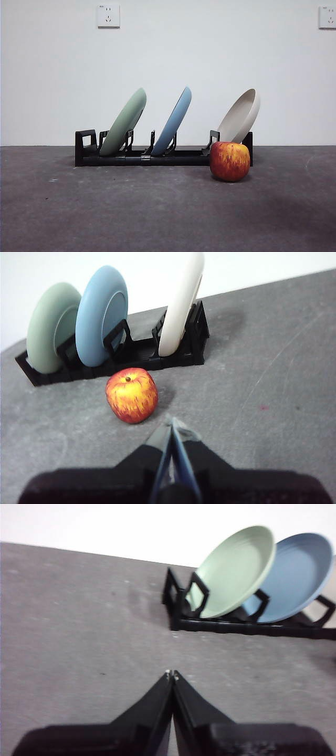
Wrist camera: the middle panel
viewer distance to the green plate near 49,325 (centimetres): 43.3
viewer distance to the cream plate near 181,305 (centimetres): 34.3
viewer distance to the blue plate near 100,314 (centimetres): 40.1
viewer distance to the apple near 130,395 (centimetres): 30.5
pre-approach gripper alignment for the blue plate near 100,314 (centimetres): 12.1 to the left / 2.6 up
in-plane offset from the gripper axis to the green plate near 49,325 (centimetres): 22.2 to the left / 0.4 up
in-plane offset from the gripper axis to the cream plate near 181,305 (centimetres): 1.4 to the right / 4.6 up
